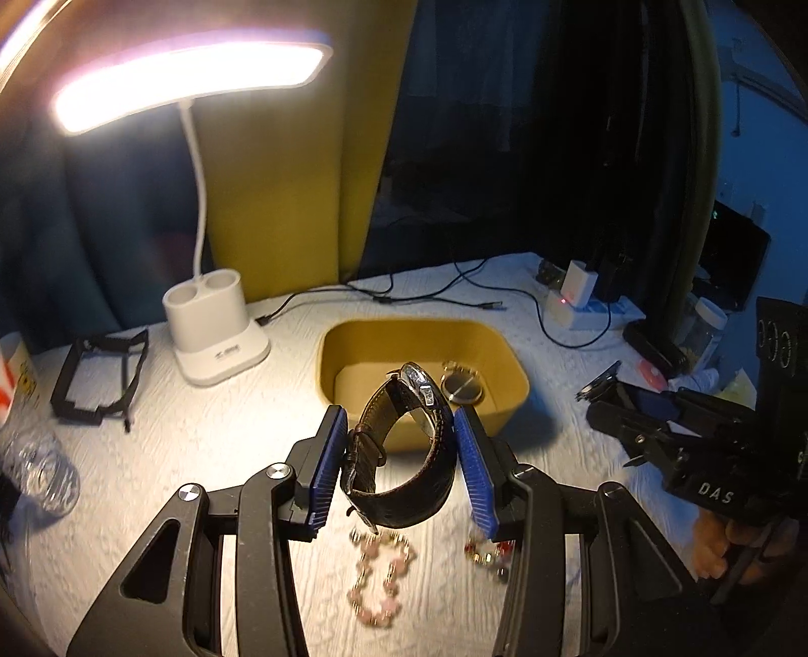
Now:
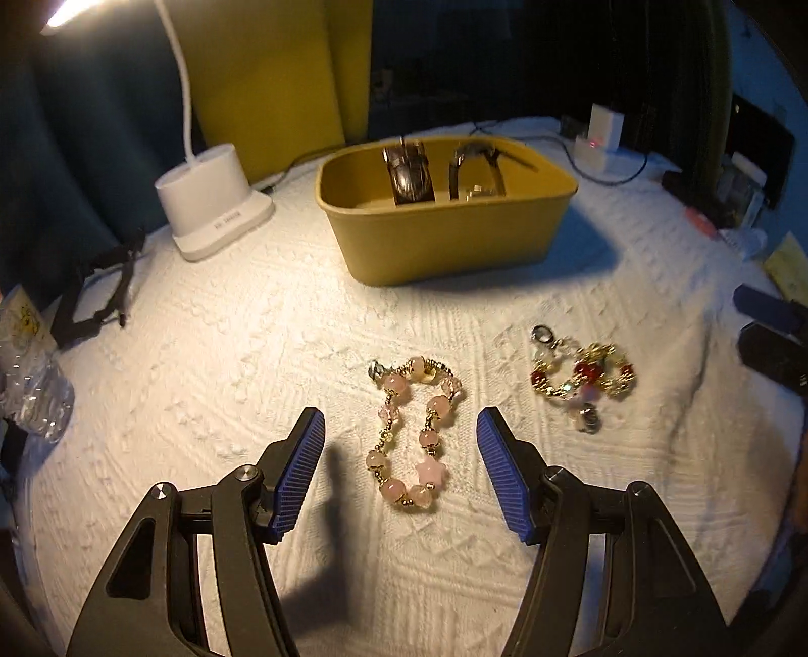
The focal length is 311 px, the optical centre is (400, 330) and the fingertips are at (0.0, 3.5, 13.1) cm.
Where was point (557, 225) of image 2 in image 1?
[509, 418]
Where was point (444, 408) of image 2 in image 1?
[400, 566]
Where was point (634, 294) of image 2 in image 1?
[564, 472]
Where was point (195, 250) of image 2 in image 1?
[197, 379]
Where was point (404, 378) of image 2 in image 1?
[374, 542]
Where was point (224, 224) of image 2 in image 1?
[224, 356]
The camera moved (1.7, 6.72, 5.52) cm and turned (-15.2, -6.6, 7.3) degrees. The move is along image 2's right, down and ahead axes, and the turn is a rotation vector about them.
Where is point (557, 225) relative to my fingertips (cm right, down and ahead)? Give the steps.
Same point in image 1: (509, 418)
Lens distortion: too large to triangulate
Depth by eye ≈ 17.1 cm
Right of the camera ≈ 9.9 cm
Down from the camera ≈ -6.7 cm
From the fingertips = (right, down, depth) − fingertips = (9.9, -6.7, 17.1) − (0.0, 3.5, 13.1) = (9.9, -10.2, 4.0) cm
Would the fingertips close on that exact spot? no
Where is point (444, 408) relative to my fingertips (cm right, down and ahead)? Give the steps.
Same point in image 1: (400, 566)
Lens distortion: too large to triangulate
Depth by eye ≈ 12.8 cm
Right of the camera = (x − centre x) × depth ÷ focal length = (444 − 400) × 12.8 ÷ 311 = 1.8 cm
Down from the camera = (y − centre y) × depth ÷ focal length = (408 − 330) × 12.8 ÷ 311 = 3.2 cm
From the fingertips = (right, down, depth) − fingertips = (1.8, 3.2, 12.8) − (0.0, 3.5, 13.1) = (1.8, -0.3, -0.3) cm
Would the fingertips close on that exact spot? yes
